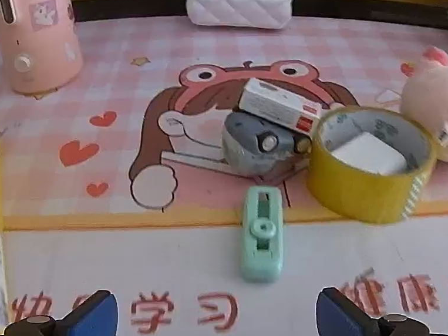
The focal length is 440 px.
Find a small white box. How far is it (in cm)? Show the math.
Pixel: (279, 107)
Edges: (242, 91), (315, 120)
Size in the image = √((315 - 242)² + (120 - 91)²) = 79 px
Physical size ≈ 5.1 cm
Distance = focal length × physical size / size in the image = 440 × 5.1 / 79 = 28.4 cm
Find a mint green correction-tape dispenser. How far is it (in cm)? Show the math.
Pixel: (262, 236)
Edges: (241, 234), (283, 234)
Size in the image = 283 - 241 = 42 px
Physical size ≈ 2.5 cm
Distance = focal length × physical size / size in the image = 440 × 2.5 / 42 = 26.2 cm
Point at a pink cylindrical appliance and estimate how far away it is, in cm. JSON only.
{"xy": [30, 13], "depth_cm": 35.3}
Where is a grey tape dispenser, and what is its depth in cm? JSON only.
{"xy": [253, 142], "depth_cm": 27.7}
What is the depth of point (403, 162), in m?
0.29
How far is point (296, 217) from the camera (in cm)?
28.8
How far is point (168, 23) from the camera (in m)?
0.52
